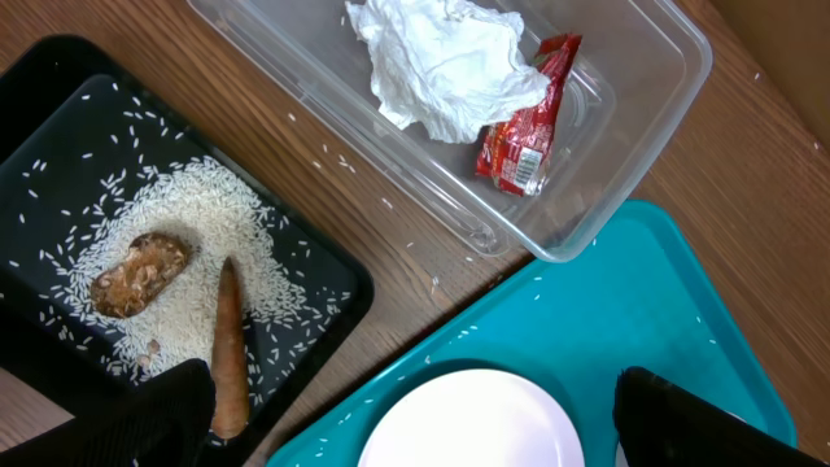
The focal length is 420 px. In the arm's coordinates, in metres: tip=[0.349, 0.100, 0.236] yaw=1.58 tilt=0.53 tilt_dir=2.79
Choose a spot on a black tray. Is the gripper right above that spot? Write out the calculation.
Black tray: pixel (56, 127)
Where the gripper would land: (353, 288)
Error right in the picture: about -0.208 m
Error up in the picture: about 0.115 m
Picture right, in the arm's axes = (cos(yaw), sin(yaw)) = (cos(1.58), sin(1.58)) = (-0.009, 1.000)
Picture up, in the arm's axes = (-sin(yaw), cos(yaw)) = (-1.000, -0.009)
Move = error right * picture right + error up * picture up = -0.208 * (-0.009, 1.000) + 0.115 * (-1.000, -0.009) = (-0.113, -0.209) m
New position = tip + move = (0.349, 0.100) + (-0.113, -0.209) = (0.236, -0.109) m
Length of the move = sqrt((-0.113)^2 + (-0.209)^2) = 0.238 m
Lined up (within 0.02 m)? 0.238 >= 0.02, so no
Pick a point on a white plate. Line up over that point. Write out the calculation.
White plate: pixel (480, 419)
Where the gripper would land: (353, 288)
Error right in the picture: about 0.102 m
Error up in the picture: about -0.106 m
Picture right, in the arm's axes = (cos(yaw), sin(yaw)) = (cos(1.58), sin(1.58)) = (-0.009, 1.000)
Picture up, in the arm's axes = (-sin(yaw), cos(yaw)) = (-1.000, -0.009)
Move = error right * picture right + error up * picture up = 0.102 * (-0.009, 1.000) + (-0.106) * (-1.000, -0.009) = (0.105, 0.103) m
New position = tip + move = (0.349, 0.100) + (0.105, 0.103) = (0.454, 0.203) m
Length of the move = sqrt(0.105^2 + 0.103^2) = 0.147 m
Already lined up (within 0.02 m)? 0.147 >= 0.02, so no
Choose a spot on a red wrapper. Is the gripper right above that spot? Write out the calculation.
Red wrapper: pixel (514, 156)
Where the gripper would land: (353, 288)
Error right in the picture: about 0.124 m
Error up in the picture: about 0.105 m
Picture right, in the arm's axes = (cos(yaw), sin(yaw)) = (cos(1.58), sin(1.58)) = (-0.009, 1.000)
Picture up, in the arm's axes = (-sin(yaw), cos(yaw)) = (-1.000, -0.009)
Move = error right * picture right + error up * picture up = 0.124 * (-0.009, 1.000) + 0.105 * (-1.000, -0.009) = (-0.106, 0.123) m
New position = tip + move = (0.349, 0.100) + (-0.106, 0.123) = (0.243, 0.223) m
Length of the move = sqrt((-0.106)^2 + 0.123^2) = 0.162 m
Lined up (within 0.02 m)? 0.162 >= 0.02, so no
